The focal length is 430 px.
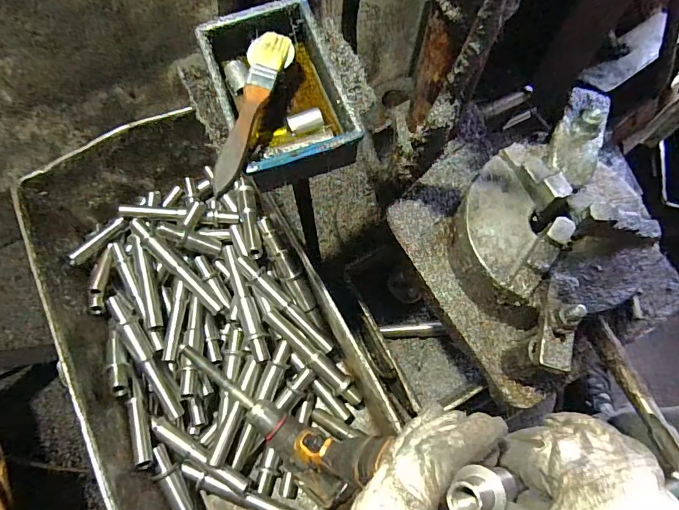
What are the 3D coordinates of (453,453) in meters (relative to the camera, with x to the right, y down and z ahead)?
(0.077, 0.134, 0.285)

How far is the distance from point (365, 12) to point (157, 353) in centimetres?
114.8

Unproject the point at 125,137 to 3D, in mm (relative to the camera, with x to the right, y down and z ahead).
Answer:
(-312, -170, 636)

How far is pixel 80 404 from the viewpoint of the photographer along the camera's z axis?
0.48m

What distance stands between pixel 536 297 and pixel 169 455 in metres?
0.50

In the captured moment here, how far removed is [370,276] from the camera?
0.77m

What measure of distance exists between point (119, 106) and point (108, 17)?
0.23m

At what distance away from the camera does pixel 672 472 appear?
408 mm

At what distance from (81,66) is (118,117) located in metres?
0.17

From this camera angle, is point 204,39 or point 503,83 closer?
point 204,39

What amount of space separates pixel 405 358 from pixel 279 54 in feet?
1.78

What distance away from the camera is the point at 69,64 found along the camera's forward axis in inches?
38.12

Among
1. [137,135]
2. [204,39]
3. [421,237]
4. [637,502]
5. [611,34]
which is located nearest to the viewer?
[637,502]

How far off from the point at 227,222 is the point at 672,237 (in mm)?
1511

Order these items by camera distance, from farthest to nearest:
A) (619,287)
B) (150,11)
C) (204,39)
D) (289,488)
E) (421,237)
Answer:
1. (150,11)
2. (289,488)
3. (421,237)
4. (619,287)
5. (204,39)

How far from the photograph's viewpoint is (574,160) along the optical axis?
0.46 meters

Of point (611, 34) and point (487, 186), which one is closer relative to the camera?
point (487, 186)

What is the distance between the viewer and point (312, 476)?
0.54 m

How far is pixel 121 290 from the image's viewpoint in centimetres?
65.9

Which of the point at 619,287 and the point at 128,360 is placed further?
the point at 128,360

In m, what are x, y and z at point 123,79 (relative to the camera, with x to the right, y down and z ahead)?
(-0.528, -0.426, 1.068)

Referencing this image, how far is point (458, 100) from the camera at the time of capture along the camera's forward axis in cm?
36.3

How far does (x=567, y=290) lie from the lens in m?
0.40
